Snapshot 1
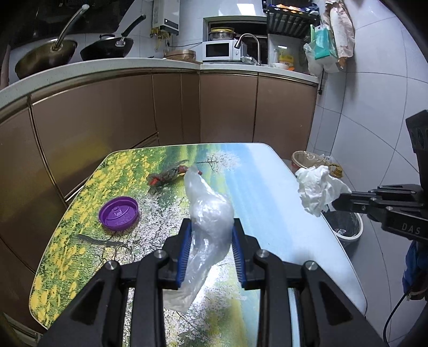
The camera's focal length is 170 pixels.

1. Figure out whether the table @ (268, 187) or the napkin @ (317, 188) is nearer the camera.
napkin
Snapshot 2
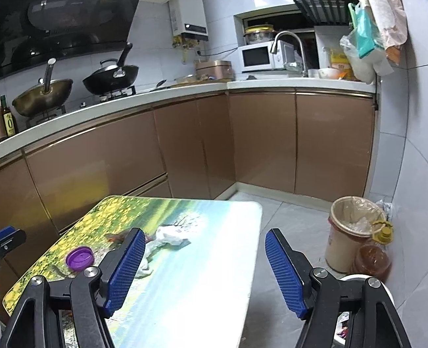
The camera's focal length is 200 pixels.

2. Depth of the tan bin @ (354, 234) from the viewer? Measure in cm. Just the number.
61.6
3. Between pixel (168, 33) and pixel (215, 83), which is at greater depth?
pixel (168, 33)
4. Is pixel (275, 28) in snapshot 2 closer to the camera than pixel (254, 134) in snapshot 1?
No.
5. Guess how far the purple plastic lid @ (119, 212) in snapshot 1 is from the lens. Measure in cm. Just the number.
28.6
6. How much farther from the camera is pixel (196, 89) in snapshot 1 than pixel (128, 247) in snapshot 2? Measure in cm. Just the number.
103.7
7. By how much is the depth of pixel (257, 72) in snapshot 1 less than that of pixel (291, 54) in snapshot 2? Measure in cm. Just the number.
47.5
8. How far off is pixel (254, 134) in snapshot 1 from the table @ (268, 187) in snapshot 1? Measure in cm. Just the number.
98.9
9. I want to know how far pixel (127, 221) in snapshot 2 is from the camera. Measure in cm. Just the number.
56.3
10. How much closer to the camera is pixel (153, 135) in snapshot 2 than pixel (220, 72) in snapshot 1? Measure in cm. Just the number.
18.0
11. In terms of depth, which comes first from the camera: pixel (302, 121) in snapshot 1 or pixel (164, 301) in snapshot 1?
pixel (164, 301) in snapshot 1
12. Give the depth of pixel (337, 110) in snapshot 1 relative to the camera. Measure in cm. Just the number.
77.5
